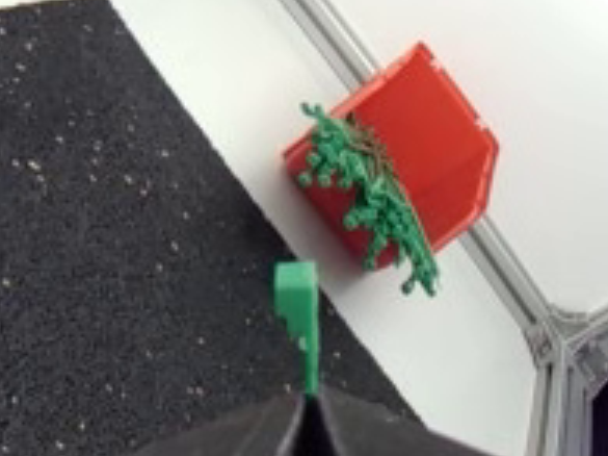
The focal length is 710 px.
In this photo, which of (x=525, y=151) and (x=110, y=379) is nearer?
(x=110, y=379)

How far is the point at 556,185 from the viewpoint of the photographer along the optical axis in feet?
2.73

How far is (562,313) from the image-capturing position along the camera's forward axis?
0.87 meters

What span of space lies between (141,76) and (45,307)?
228 millimetres

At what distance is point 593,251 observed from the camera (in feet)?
2.76

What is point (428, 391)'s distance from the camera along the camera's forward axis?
1.990 ft

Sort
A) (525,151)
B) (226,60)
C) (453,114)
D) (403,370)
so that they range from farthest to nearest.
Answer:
(525,151), (453,114), (226,60), (403,370)

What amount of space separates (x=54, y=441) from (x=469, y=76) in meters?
0.67

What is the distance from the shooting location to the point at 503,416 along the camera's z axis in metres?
0.70

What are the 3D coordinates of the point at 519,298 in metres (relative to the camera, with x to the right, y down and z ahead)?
(0.274, 0.090, 0.869)

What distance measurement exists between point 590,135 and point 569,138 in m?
0.03

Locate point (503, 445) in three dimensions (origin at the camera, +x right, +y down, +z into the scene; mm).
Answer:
(199, 217, 663)

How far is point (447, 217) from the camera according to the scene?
0.61 meters

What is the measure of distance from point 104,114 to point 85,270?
128 mm

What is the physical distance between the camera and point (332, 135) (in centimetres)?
49.2

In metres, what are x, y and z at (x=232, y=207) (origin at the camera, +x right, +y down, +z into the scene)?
(-0.052, -0.015, 0.508)

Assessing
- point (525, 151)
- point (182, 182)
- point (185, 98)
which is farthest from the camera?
point (525, 151)

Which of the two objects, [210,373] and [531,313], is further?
[531,313]

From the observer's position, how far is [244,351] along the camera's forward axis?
0.44 meters

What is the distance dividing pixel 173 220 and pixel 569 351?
1.929 ft

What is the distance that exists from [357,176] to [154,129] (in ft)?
0.48

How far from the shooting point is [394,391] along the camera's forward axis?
0.54 metres
